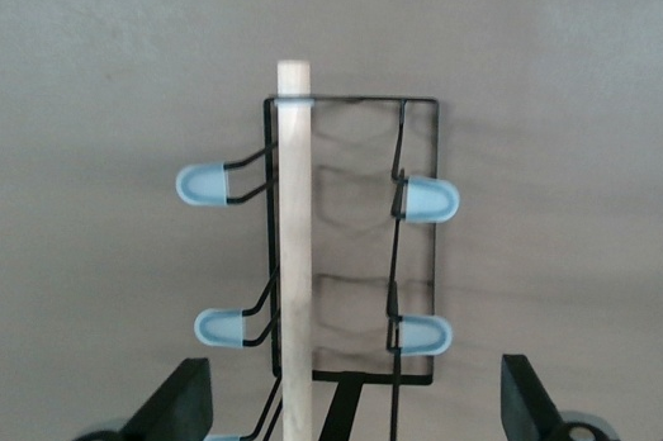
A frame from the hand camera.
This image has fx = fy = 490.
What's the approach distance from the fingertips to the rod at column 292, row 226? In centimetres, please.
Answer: 4.6 cm
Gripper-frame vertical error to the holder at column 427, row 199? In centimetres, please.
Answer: up by 4.7 cm
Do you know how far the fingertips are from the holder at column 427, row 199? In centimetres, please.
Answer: 9.0 cm
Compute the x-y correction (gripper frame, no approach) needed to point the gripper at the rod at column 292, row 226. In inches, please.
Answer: left by 1.2 in, then up by 1.5 in
